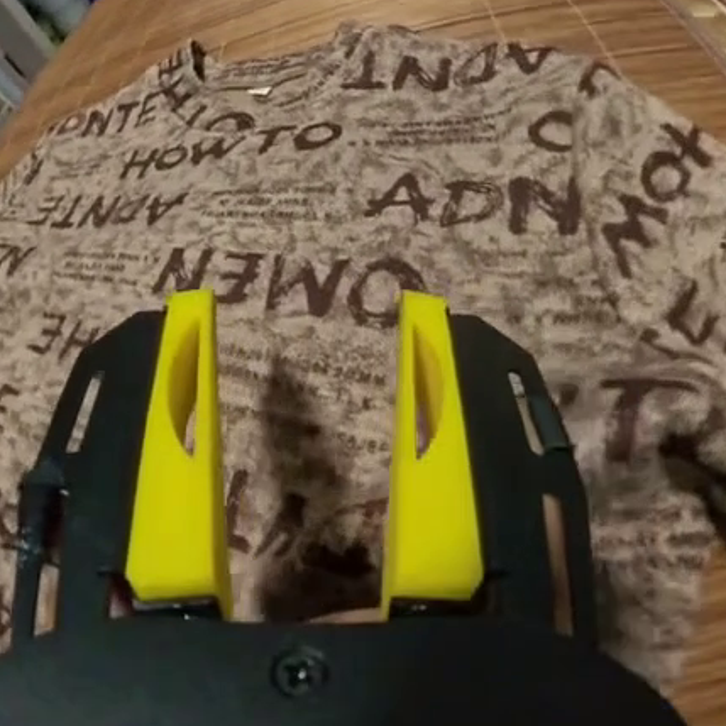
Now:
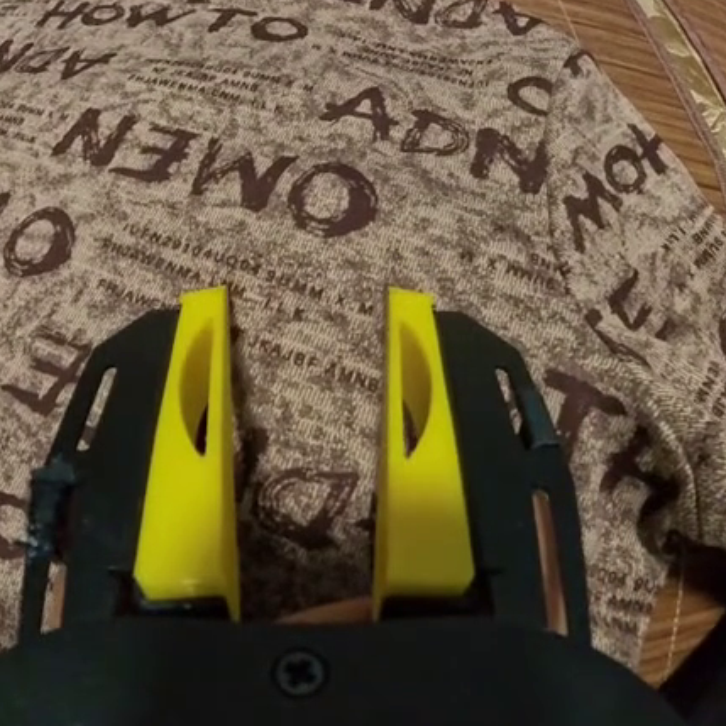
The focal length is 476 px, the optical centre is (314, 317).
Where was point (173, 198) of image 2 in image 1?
[251, 315]
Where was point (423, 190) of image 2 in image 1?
[467, 266]
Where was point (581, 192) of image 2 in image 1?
[619, 215]
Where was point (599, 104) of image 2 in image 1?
[625, 115]
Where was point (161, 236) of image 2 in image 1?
[246, 350]
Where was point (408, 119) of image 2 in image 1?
[443, 194]
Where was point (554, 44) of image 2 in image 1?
[566, 70]
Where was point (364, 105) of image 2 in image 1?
[401, 193]
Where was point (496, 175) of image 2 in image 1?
[534, 225]
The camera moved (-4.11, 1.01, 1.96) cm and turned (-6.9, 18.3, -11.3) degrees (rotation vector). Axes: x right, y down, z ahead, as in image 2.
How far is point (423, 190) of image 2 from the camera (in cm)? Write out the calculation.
Match in image 1: (467, 266)
Lens distortion: small
Without the rotation = (467, 266) rotated by (6.9, -18.3, 11.3) degrees = (324, 227)
Shift in x = 324 - 423 = -99 px
Pixels from centre = 324 - 314 = 10 px
Depth = (focal length × move right - pixels from centre × move ahead) / shift = (476 × (-4.11) - 10 × 1.96) / (-99) = (-1956.36 - 19.6) / (-99) = -1975.96 / (-99) = 20.0 cm
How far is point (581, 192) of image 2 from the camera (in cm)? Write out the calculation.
Match in image 1: (619, 215)
Lens distortion: too large to triangulate
Depth by eye ≈ 19.4 cm
